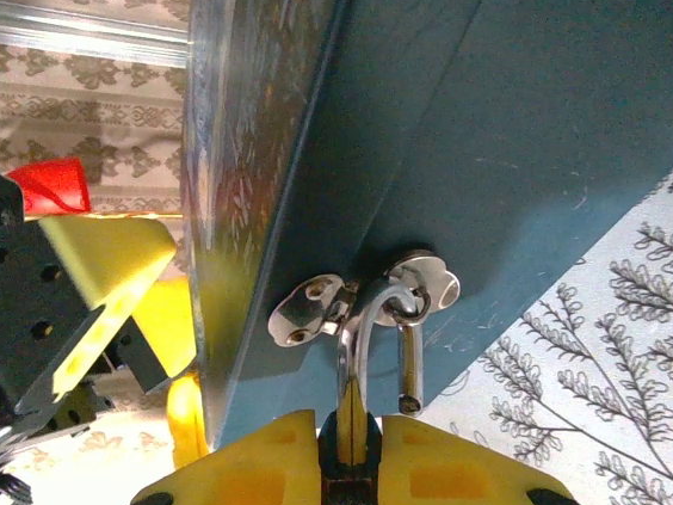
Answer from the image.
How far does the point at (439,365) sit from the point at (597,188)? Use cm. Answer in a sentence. Taking depth into account, the point at (597,188) and the point at (439,365) are 7.0cm apart.
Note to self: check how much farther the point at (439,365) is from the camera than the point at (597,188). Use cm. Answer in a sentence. The difference in camera distance, the point at (439,365) minus the point at (597,188), is 4.9cm.
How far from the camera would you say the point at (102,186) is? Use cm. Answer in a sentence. The distance between the lens and the point at (102,186) is 68.8cm.
